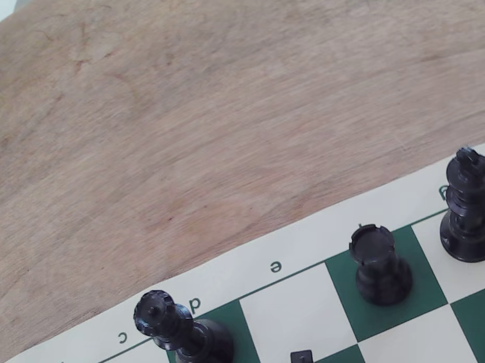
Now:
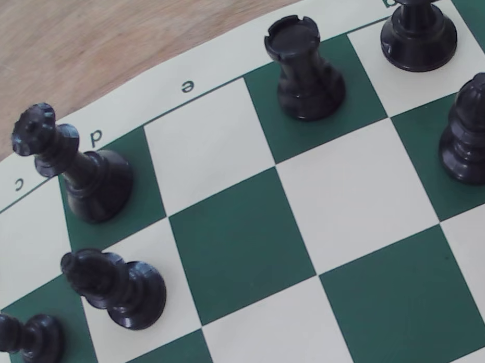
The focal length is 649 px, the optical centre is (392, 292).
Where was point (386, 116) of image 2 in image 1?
[446, 302]
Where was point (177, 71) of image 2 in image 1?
[264, 251]
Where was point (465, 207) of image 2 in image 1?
out of view
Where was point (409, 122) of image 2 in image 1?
[465, 307]
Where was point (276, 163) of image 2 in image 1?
[358, 341]
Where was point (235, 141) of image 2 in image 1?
[321, 319]
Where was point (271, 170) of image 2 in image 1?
[354, 347]
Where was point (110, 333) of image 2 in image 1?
out of view
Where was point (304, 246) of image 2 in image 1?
out of view
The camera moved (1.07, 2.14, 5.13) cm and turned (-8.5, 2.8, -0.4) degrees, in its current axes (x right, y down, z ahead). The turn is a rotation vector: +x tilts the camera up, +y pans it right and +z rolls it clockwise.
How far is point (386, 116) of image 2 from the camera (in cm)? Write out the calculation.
Match in image 1: (446, 302)
Lens distortion: too large to triangulate
Estimated depth ~ 19.2 cm
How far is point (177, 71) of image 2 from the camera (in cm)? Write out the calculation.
Match in image 1: (264, 251)
Lens distortion: too large to triangulate
Estimated depth ~ 20.1 cm
